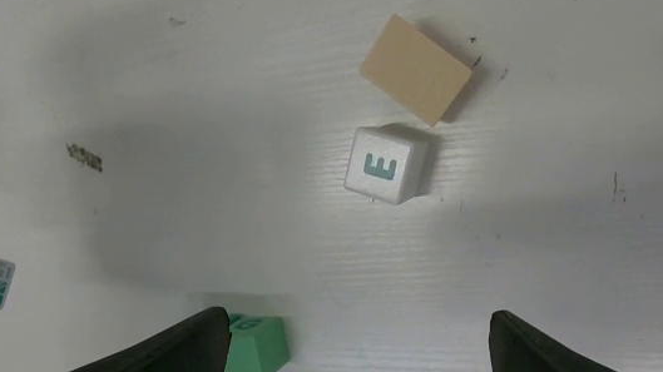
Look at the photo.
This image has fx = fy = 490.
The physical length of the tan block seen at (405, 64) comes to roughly 4 cm.
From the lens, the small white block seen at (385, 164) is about 23 cm away.
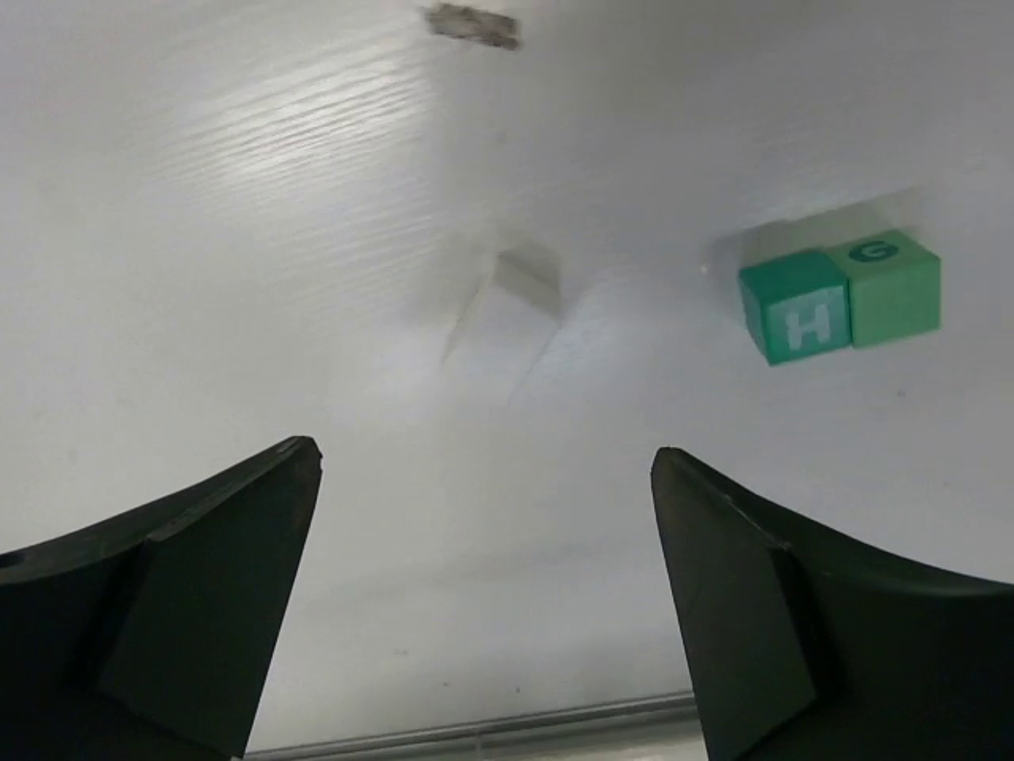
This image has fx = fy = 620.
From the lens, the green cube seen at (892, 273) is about 20 cm away.
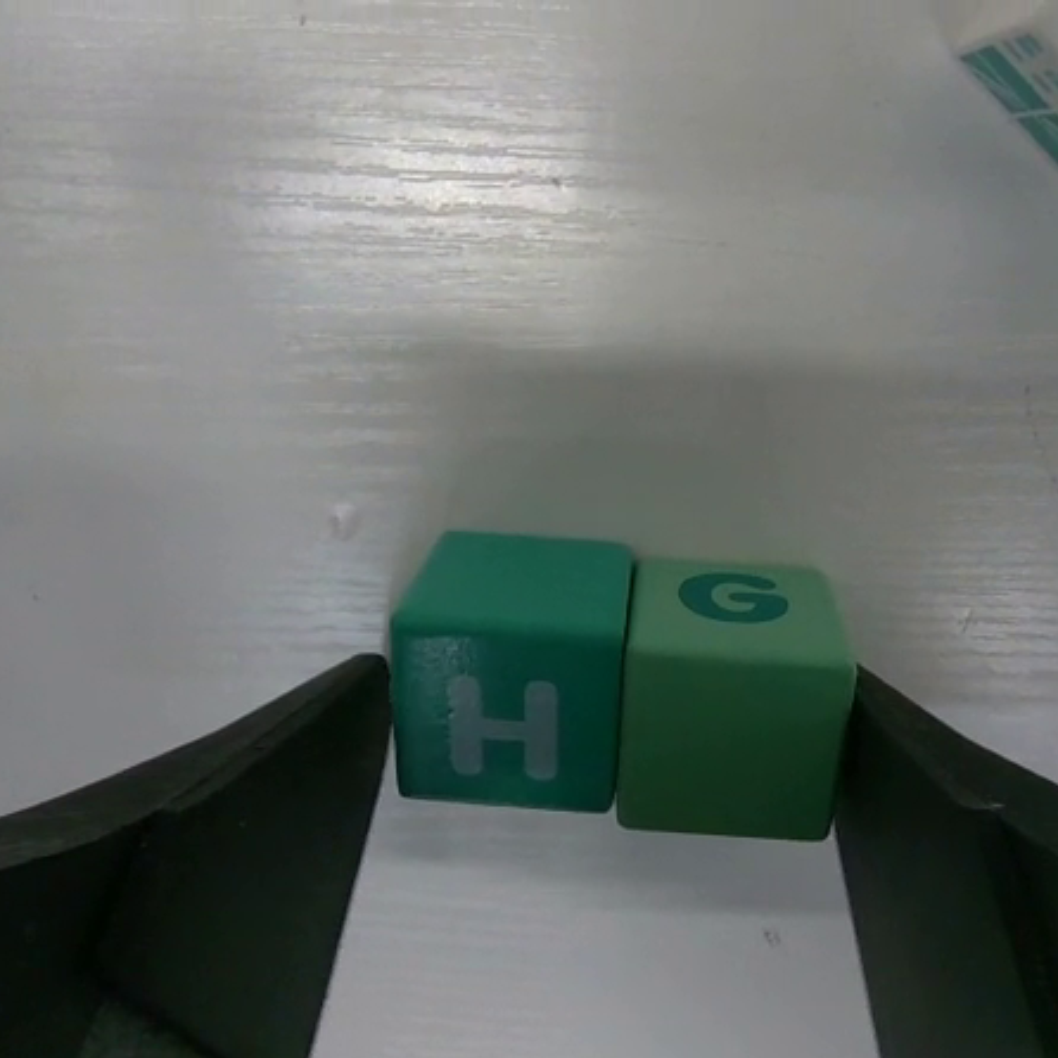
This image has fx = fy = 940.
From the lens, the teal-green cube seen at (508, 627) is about 12 cm away.
